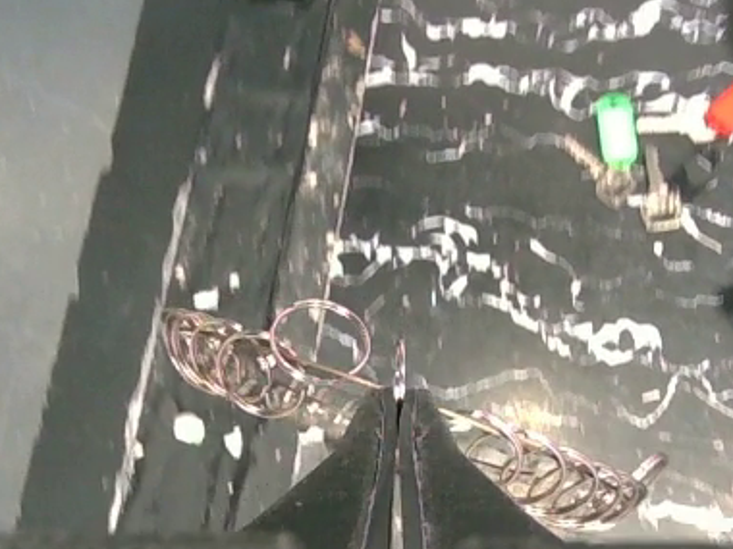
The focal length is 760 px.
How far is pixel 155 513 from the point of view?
432mm

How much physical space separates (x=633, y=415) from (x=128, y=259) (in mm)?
316

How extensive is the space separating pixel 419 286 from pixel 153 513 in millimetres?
202

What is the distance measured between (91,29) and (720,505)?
19.25 inches

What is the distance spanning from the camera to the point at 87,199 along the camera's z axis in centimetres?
47.7

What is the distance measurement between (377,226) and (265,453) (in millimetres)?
151

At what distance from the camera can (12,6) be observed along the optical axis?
0.512 meters

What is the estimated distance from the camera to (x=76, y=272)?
466mm

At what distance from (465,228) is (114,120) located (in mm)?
231

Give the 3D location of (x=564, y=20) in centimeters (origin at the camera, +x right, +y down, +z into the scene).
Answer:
(13.0, -16.7, 49.6)

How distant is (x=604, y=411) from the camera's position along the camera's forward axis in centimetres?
43.4

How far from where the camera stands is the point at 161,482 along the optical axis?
0.436 metres

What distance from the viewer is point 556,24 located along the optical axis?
496mm

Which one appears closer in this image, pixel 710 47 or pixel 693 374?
pixel 693 374

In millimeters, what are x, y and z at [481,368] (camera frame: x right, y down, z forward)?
(68, 56, 443)

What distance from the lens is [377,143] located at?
0.480 meters

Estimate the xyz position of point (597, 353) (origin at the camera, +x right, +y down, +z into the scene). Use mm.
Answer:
(138, 47, 443)

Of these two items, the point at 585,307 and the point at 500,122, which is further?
the point at 500,122

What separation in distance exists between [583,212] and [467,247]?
7.6 cm

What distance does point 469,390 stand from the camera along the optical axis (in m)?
0.440
